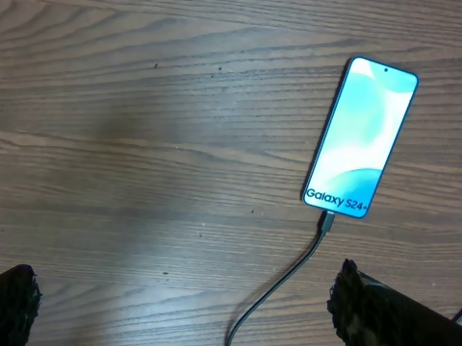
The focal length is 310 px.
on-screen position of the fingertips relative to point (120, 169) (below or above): Below.
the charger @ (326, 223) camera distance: 34 centimetres.
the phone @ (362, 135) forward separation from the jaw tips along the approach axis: 23 centimetres.
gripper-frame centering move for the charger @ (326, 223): 15 centimetres right, 13 centimetres down.
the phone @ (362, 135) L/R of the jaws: Right.
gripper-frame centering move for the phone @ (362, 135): 18 centimetres right, 3 centimetres down.
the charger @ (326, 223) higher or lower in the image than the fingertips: Higher.
